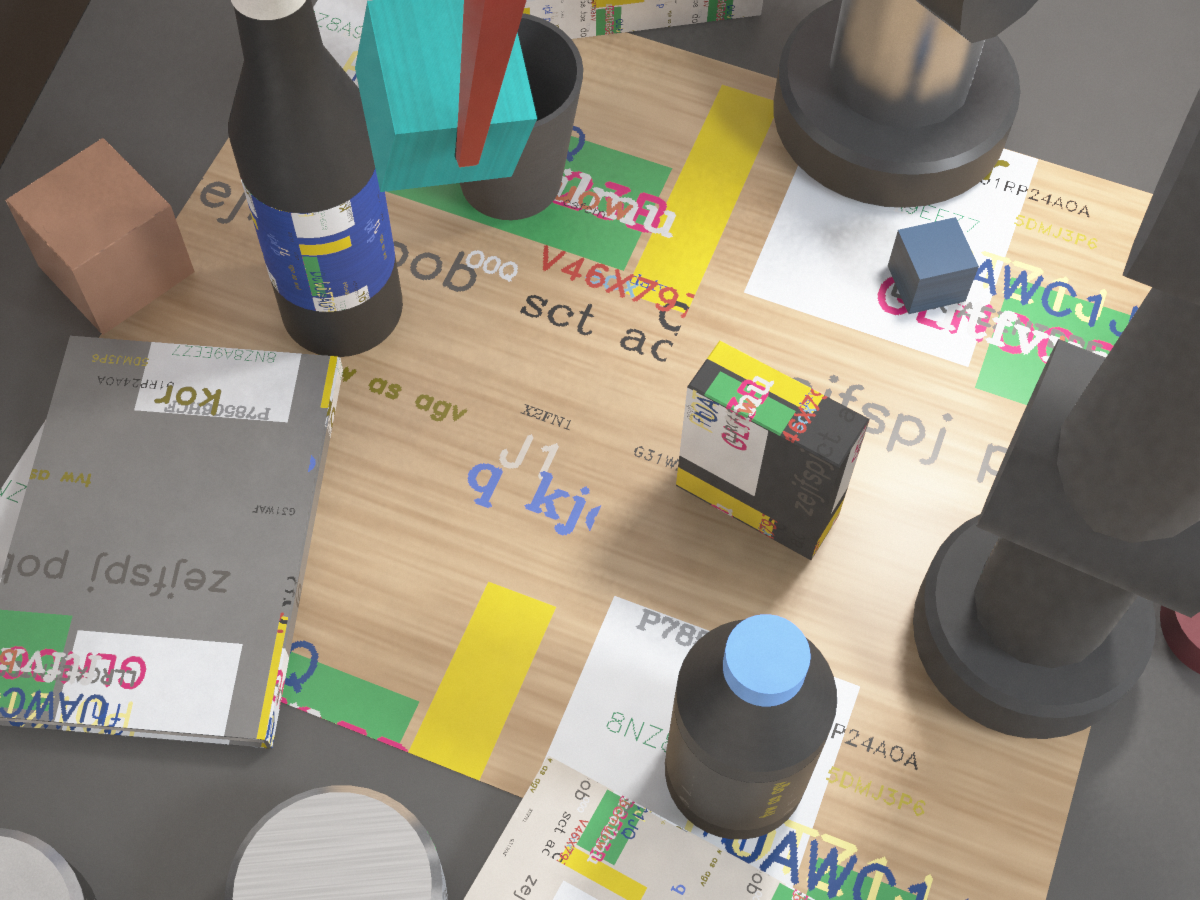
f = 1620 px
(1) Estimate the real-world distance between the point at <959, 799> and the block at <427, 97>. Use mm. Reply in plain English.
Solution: The distance is about 369 millimetres.
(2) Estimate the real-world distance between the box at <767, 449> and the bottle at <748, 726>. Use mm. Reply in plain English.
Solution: The distance is about 138 millimetres.
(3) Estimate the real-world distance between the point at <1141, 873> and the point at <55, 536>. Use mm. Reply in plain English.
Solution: The distance is about 491 millimetres.
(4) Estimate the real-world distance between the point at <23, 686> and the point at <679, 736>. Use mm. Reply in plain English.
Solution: The distance is about 286 millimetres.
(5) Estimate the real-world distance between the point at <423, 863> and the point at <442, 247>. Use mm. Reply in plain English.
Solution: The distance is about 322 millimetres.
